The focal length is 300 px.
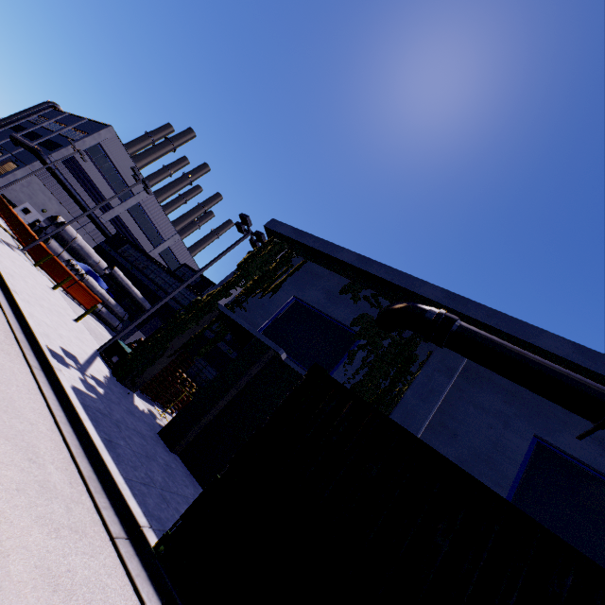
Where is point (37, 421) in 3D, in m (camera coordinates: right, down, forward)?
(-5.03, 2.25, 5.74)

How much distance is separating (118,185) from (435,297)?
4324 centimetres

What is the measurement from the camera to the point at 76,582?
361cm

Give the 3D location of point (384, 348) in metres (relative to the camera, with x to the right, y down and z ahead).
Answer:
(3.15, 1.76, 11.64)

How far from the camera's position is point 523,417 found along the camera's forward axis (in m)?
9.38

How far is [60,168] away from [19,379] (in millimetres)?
39167

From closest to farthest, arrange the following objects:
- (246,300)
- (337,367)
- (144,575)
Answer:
(144,575)
(337,367)
(246,300)

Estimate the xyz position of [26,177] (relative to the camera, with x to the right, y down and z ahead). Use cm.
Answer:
(-2851, -1296, 3130)

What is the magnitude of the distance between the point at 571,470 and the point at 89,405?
13.1 m

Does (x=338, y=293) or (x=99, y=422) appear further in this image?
(x=338, y=293)

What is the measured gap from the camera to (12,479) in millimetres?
4094

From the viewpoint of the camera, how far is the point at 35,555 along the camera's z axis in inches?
136

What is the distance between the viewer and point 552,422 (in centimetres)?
916

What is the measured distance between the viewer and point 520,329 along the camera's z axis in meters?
10.0

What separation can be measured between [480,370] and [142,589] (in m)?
10.7

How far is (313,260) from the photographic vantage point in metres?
15.4

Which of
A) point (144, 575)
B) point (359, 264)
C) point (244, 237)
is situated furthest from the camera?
point (244, 237)

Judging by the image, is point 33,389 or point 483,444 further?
point 483,444

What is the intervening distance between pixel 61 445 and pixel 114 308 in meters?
24.6

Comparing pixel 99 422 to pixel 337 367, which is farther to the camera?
pixel 337 367

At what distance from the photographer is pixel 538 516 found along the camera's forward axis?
797 cm

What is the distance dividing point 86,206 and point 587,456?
155 feet

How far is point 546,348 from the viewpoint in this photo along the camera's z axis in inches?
372
